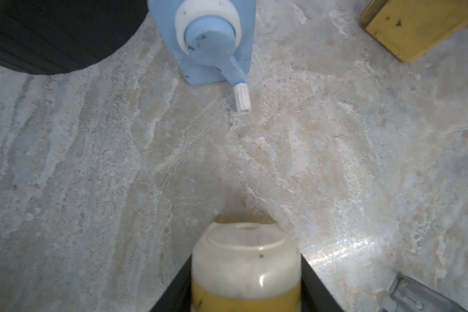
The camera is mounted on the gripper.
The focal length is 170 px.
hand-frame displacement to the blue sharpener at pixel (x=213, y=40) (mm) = left: 17, then up: 98, then forward: 43
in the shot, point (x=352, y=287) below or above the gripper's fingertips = below
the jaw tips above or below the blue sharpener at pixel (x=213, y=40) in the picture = below
